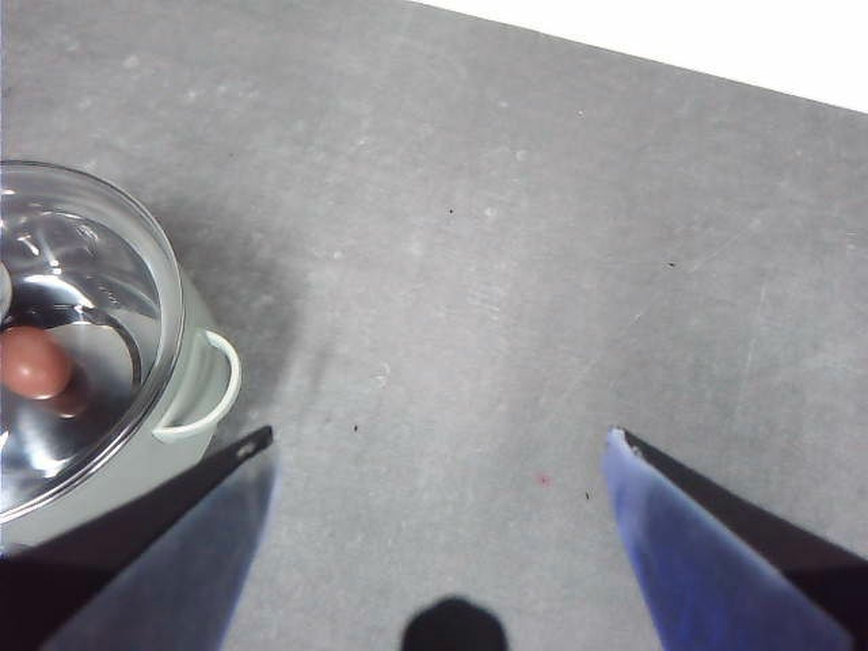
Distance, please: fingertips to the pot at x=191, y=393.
Close to 29.7 cm.
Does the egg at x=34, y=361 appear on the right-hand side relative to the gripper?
Nope
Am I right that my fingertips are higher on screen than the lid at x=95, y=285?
Nope.
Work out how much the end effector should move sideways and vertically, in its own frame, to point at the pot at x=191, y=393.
Go 15.8 cm left and 10.8 cm down.
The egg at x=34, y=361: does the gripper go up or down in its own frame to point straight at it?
You'd move down.
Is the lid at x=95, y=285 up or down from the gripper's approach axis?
It's down in the gripper's frame.
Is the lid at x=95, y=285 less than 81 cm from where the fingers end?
Yep
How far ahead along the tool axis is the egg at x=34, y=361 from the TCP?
Something like 25.1 cm.
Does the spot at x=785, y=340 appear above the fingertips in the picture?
Yep.
